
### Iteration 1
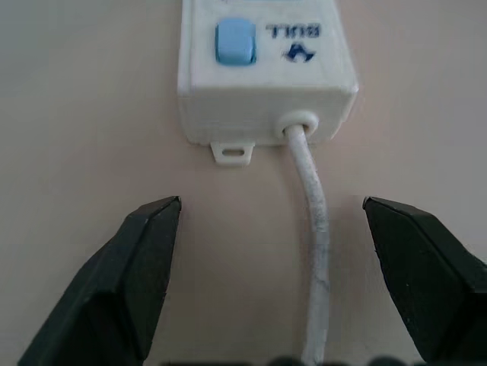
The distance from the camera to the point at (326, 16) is 0.105 m.

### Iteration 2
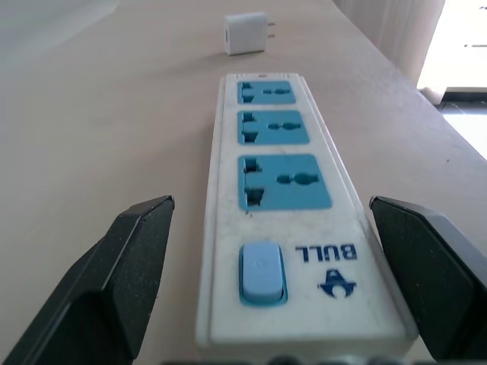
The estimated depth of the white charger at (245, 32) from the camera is 0.303 m.
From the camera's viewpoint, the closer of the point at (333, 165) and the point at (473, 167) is the point at (333, 165).
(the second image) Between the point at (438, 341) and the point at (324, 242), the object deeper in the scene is the point at (324, 242).
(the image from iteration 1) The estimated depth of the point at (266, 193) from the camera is 0.109 m.
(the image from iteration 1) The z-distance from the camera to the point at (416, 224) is 0.073 m.
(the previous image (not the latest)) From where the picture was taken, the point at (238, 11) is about 0.105 m away.
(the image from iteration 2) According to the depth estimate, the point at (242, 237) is 0.091 m from the camera.
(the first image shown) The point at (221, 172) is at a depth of 0.113 m.
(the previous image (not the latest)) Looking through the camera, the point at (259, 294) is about 0.093 m away.
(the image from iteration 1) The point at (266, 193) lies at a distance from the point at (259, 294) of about 0.035 m.
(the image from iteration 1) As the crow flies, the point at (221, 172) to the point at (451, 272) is 0.076 m.
